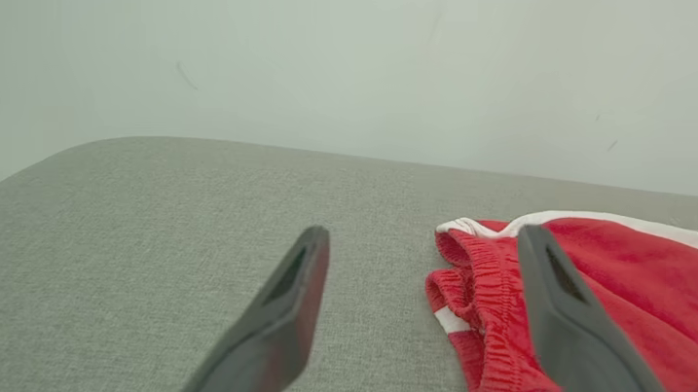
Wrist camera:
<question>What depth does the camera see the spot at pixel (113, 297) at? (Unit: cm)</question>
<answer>26.5 cm</answer>
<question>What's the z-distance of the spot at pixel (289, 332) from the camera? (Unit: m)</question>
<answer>0.081 m</answer>
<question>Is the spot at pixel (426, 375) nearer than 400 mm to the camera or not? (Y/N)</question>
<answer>Y</answer>
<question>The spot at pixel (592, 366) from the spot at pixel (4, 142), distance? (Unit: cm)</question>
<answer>78.3 cm</answer>
